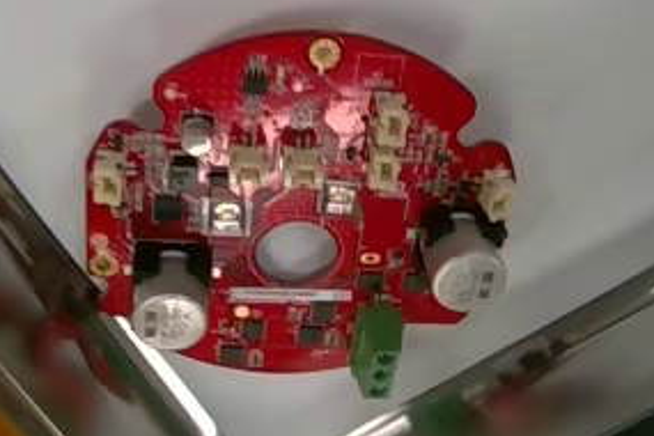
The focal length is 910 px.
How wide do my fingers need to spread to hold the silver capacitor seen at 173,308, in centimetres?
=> 1.4 cm
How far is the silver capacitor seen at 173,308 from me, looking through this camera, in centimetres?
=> 18.4 cm
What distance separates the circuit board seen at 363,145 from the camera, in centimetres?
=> 18.5 cm
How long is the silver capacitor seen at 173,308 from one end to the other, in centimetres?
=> 2.0 cm
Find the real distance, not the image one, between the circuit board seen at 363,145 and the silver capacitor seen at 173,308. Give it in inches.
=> 2.0 in
